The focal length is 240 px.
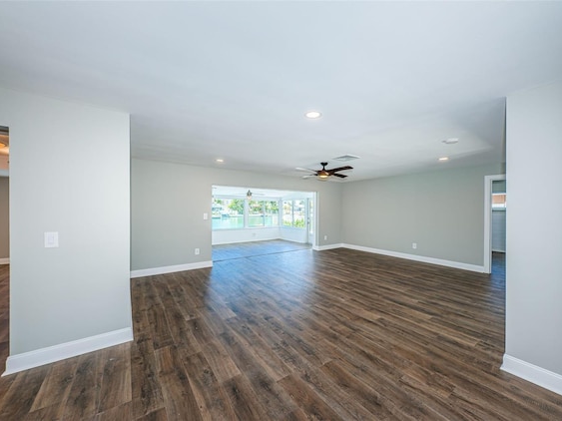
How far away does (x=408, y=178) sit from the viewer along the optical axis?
6.64m

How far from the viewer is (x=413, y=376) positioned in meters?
1.97

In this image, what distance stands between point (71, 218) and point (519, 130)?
412cm

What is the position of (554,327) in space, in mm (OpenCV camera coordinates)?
(2140, 917, 1813)

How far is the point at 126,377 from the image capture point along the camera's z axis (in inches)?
78.4

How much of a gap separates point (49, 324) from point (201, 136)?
2.54 meters

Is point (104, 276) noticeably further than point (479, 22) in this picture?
Yes

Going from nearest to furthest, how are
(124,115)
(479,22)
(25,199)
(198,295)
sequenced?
(479,22) → (25,199) → (124,115) → (198,295)

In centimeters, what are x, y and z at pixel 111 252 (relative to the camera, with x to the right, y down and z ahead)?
(-174, 44, 244)

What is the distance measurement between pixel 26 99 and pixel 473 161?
677 cm

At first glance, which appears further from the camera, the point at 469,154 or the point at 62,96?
the point at 469,154

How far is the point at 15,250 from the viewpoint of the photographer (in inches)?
82.1

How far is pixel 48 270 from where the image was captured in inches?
86.5

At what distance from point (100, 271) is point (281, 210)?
29.3 feet

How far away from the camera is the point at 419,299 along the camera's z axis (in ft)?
12.0

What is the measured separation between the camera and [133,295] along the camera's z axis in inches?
150

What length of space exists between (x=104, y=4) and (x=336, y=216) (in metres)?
7.82

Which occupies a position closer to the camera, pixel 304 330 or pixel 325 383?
pixel 325 383

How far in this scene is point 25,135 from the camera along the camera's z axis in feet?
6.93

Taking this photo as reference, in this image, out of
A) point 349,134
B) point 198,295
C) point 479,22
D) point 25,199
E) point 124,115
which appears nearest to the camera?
point 479,22

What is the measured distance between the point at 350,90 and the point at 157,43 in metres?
1.43

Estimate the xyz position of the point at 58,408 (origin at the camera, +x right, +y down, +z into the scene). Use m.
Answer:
(-1.57, 1.40, 1.68)

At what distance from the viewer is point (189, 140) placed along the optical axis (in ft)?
11.3
